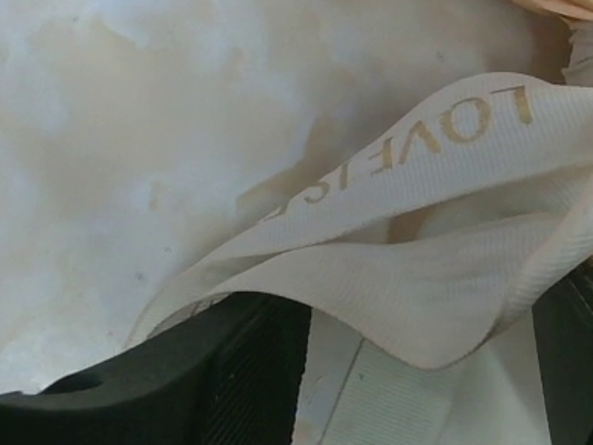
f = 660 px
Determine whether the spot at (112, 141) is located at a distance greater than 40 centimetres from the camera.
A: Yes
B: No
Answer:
B
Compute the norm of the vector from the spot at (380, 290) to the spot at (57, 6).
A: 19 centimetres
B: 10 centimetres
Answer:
B
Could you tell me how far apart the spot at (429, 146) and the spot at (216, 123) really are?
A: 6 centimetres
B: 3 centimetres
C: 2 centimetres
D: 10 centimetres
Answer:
A
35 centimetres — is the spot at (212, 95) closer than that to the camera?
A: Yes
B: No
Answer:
A
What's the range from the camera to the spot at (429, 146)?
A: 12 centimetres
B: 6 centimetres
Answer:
A
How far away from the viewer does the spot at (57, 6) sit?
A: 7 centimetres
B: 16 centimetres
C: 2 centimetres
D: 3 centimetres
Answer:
B
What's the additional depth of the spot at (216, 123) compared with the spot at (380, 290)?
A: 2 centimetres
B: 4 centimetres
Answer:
B
